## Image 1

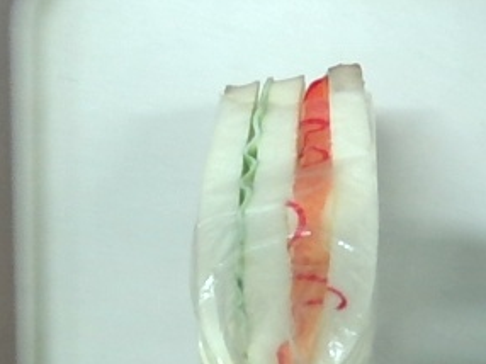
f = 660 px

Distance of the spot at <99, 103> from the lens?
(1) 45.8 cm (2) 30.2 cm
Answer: (2)
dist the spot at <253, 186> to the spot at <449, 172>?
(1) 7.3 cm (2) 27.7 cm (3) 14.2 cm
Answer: (3)
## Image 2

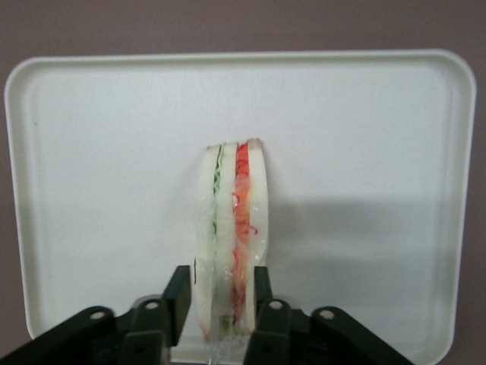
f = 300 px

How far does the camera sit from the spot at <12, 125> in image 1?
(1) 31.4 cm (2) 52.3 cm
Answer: (1)
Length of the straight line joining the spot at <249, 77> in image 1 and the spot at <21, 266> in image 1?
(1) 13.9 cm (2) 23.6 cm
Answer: (1)
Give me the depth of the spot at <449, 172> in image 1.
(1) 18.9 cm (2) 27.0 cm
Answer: (2)
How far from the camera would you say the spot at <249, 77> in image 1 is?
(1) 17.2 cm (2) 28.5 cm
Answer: (2)
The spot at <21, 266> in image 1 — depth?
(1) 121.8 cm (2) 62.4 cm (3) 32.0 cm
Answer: (3)
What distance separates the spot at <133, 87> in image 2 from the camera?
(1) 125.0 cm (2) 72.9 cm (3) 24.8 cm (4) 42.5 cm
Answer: (3)
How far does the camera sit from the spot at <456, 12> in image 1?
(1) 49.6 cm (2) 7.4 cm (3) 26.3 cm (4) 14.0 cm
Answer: (3)
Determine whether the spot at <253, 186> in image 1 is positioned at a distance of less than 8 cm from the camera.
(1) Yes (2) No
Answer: (2)
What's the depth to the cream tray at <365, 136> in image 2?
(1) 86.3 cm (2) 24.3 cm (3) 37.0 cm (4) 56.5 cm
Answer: (2)
